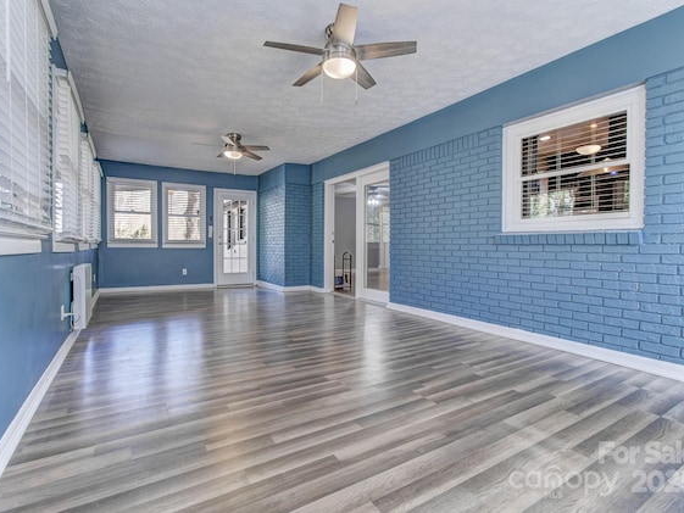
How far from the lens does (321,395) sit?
2330 mm

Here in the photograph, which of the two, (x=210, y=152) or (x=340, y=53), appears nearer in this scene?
(x=340, y=53)

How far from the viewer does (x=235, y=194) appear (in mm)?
8561

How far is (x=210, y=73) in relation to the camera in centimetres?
362

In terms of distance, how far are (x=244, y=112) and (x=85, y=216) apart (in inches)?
91.9

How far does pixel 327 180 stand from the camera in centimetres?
728

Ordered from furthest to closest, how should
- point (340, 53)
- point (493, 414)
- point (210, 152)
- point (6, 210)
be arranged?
1. point (210, 152)
2. point (340, 53)
3. point (493, 414)
4. point (6, 210)

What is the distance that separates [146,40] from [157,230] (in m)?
5.36

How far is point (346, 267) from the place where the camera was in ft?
33.3

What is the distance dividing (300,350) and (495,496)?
2.14 metres

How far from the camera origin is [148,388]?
240 centimetres

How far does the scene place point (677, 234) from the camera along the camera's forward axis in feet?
8.93

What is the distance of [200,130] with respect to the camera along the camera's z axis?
17.6 ft

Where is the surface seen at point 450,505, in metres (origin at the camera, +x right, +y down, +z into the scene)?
(0.40, 0.92, 1.36)

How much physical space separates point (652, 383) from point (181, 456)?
3078 millimetres

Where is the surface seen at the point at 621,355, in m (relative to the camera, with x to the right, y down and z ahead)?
(2.26, 0.80, 3.01)

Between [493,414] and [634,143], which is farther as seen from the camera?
[634,143]

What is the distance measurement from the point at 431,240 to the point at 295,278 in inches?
146

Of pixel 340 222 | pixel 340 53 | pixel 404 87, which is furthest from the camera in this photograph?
pixel 340 222

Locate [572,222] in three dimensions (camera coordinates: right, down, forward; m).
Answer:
(2.13, -0.32, 3.43)

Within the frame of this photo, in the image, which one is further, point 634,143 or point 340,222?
point 340,222

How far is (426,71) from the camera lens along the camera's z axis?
3.60 m

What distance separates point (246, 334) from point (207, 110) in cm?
285
